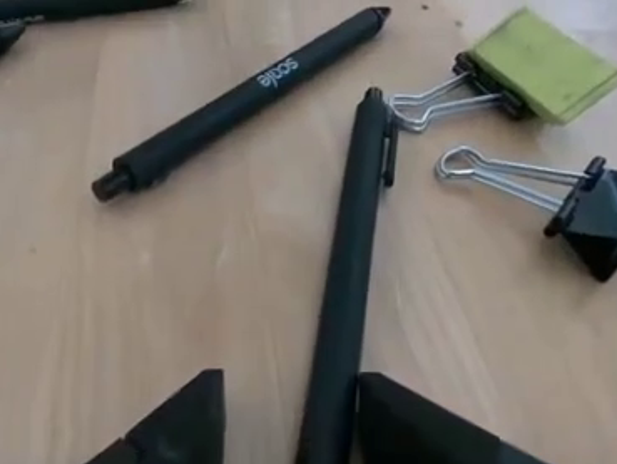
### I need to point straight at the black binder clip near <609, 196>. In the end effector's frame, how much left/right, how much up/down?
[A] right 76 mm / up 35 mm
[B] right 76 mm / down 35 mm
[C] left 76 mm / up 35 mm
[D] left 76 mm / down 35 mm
[A]

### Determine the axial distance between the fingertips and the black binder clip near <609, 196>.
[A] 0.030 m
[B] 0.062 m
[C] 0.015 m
[A]

